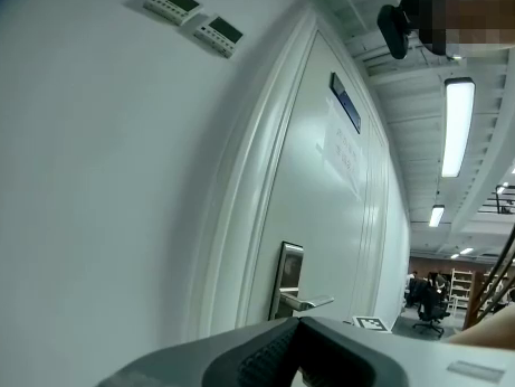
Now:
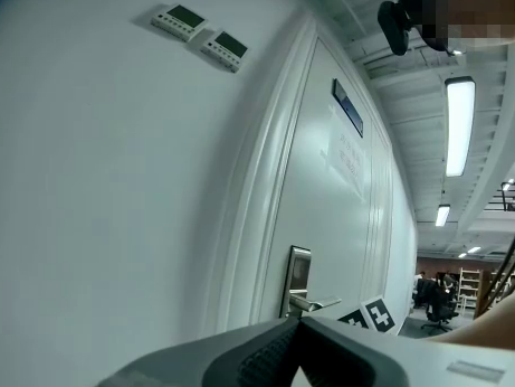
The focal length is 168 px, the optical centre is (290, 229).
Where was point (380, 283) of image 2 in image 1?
[373, 282]
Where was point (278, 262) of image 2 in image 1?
[268, 259]
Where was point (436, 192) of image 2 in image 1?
[431, 193]
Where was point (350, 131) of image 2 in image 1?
[347, 126]
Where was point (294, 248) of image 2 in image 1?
[285, 245]
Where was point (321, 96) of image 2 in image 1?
[318, 89]
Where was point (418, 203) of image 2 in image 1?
[412, 203]
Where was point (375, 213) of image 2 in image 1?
[370, 211]
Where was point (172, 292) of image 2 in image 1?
[152, 290]
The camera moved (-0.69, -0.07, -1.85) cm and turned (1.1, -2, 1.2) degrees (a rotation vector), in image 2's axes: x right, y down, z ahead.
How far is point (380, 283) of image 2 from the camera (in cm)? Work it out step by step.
Match in image 1: (373, 282)
Lens distortion: too large to triangulate
Depth ≈ 99.1 cm
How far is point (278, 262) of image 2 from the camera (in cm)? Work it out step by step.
Match in image 1: (268, 259)
Lens distortion: small
Without the rotation = (268, 259) rotated by (-1.1, 2, -1.2) degrees = (275, 263)
Disparity in x = 275 - 278 = -3 px, too small to triangulate
Depth ≈ 36.4 cm
